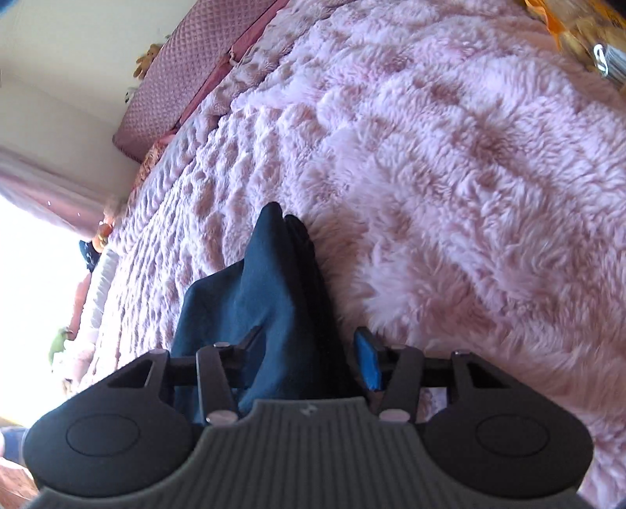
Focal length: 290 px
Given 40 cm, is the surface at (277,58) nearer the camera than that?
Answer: no
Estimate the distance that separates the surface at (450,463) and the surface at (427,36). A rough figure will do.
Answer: around 28 cm
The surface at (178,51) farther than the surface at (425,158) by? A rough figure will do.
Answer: around 138 cm
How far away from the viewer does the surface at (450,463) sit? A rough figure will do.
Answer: around 4 cm
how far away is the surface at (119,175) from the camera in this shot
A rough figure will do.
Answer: around 204 cm
